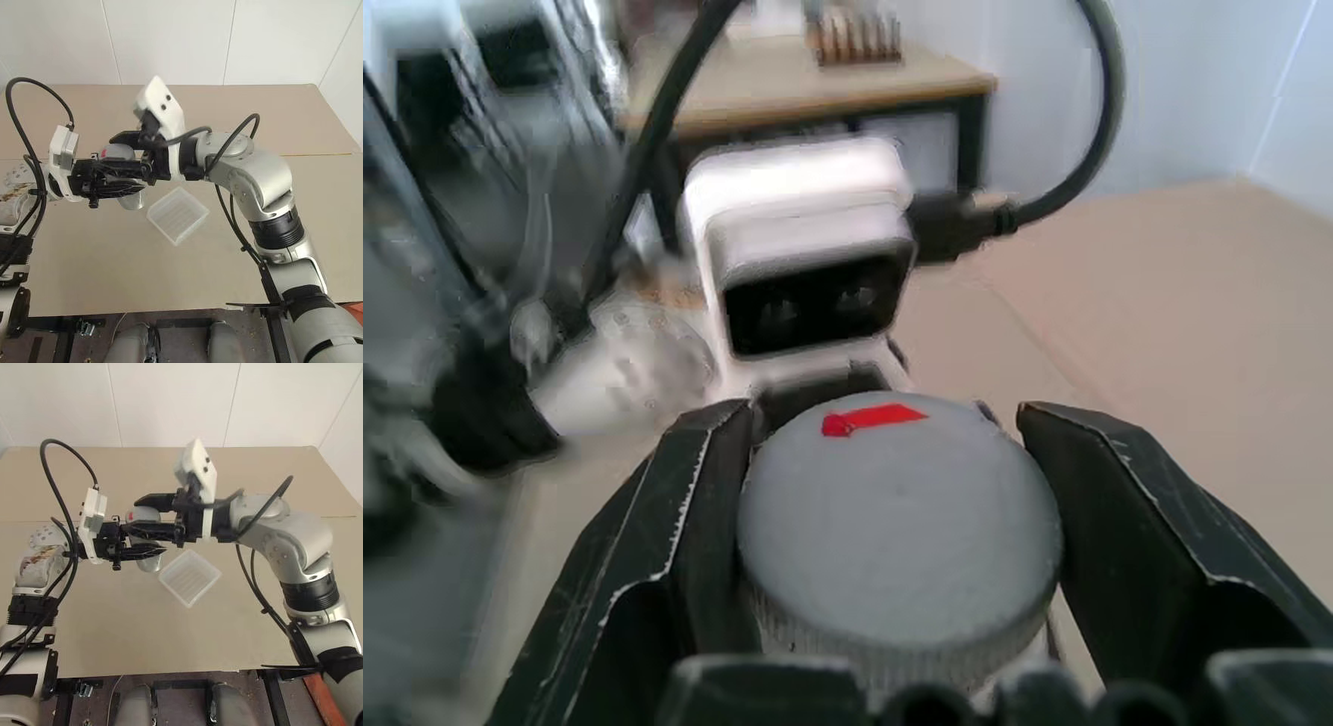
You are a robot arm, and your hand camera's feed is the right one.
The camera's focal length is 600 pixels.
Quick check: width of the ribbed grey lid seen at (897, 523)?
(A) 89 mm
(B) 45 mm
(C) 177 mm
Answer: B
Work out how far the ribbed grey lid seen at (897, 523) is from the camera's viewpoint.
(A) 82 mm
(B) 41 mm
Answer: A
